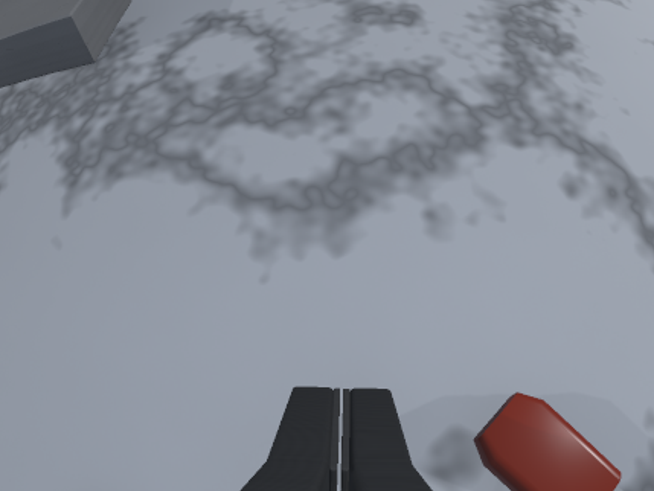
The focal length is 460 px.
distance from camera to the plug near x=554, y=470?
~8.1 centimetres
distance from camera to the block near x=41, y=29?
~16.1 centimetres
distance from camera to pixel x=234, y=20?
~18.6 centimetres
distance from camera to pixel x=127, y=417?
~10.4 centimetres
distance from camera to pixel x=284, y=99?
~15.5 centimetres
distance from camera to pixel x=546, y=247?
~11.9 centimetres
